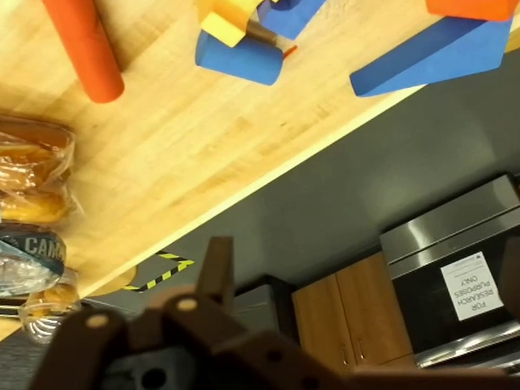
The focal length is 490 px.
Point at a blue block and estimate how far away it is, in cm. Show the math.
Location: (455, 49)
Edge pixels: (426, 28), (438, 81)
Apparent size = sqrt((438 - 426)^2 + (81 - 28)^2) = 54 px
True size: about 5.3 cm
Depth = focal length * true size / apparent size = 490 * 5.3 / 54 = 48.1 cm
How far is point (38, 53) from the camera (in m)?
0.451
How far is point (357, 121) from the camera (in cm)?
58.4
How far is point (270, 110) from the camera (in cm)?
55.2
